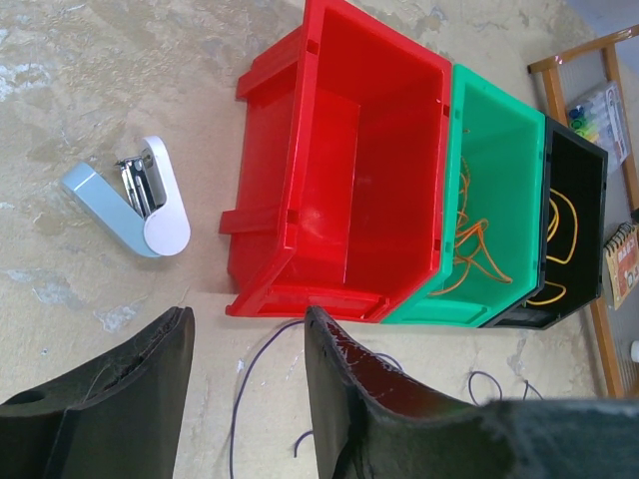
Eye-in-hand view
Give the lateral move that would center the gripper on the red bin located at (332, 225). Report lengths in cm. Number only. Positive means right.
5.6
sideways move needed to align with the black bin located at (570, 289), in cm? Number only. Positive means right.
29.9
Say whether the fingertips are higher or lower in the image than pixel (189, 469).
higher
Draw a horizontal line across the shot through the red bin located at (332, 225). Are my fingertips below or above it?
below
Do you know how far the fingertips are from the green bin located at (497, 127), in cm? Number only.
30.5
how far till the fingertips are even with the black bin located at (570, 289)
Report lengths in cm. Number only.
16.3
